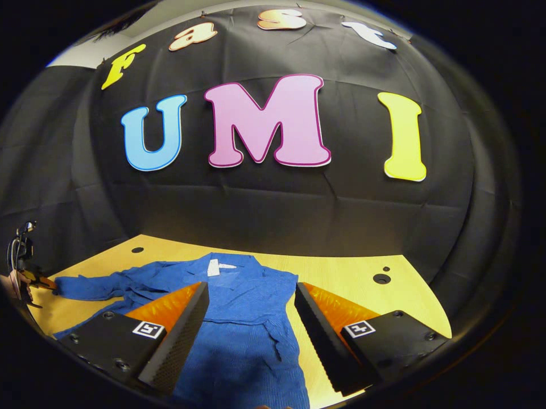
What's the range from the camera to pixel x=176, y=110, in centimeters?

48.1 centimeters

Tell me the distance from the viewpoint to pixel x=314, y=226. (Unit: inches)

21.4 inches

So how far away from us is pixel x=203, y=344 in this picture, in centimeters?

20.0 centimeters

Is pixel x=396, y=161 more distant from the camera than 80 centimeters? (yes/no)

No

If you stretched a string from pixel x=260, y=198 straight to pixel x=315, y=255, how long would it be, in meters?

0.282 meters

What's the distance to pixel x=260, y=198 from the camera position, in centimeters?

53.8 centimeters

